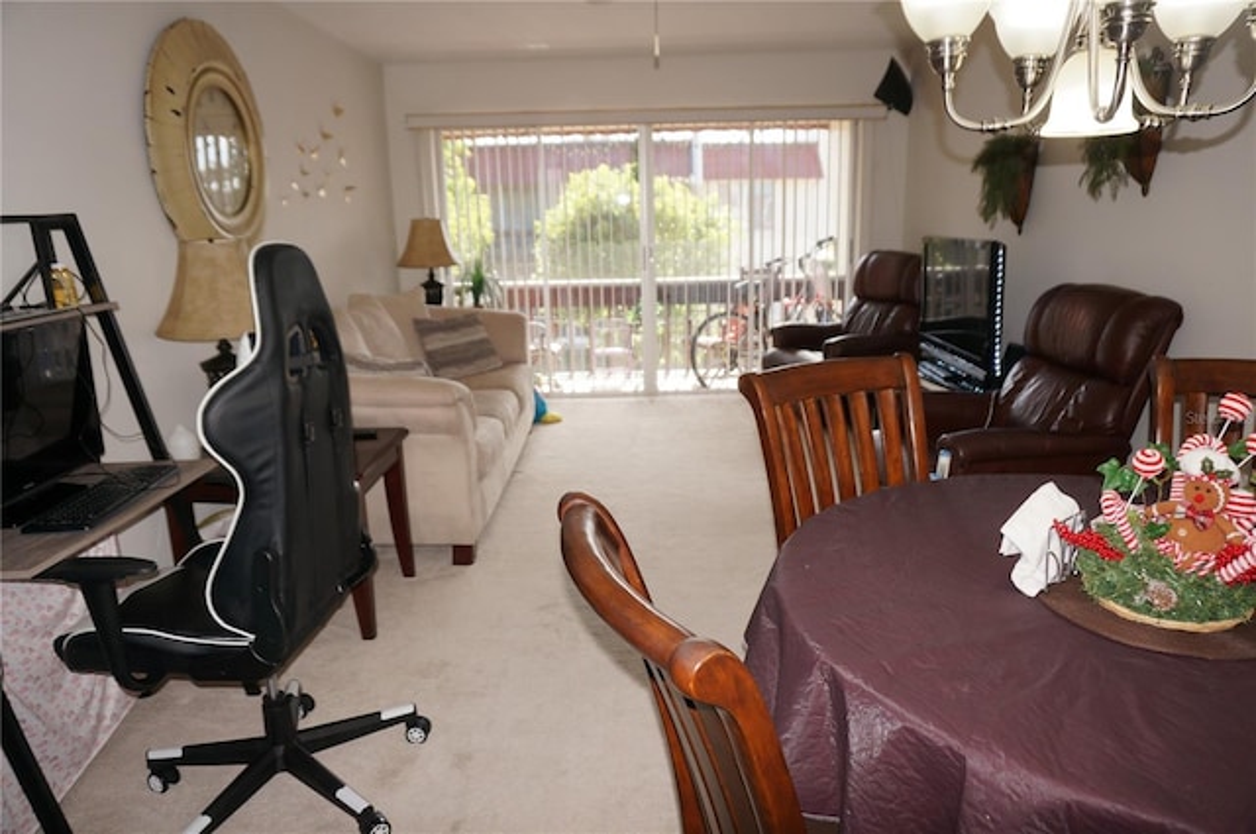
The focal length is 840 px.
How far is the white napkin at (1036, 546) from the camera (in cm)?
129.1
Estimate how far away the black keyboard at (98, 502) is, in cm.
197.0
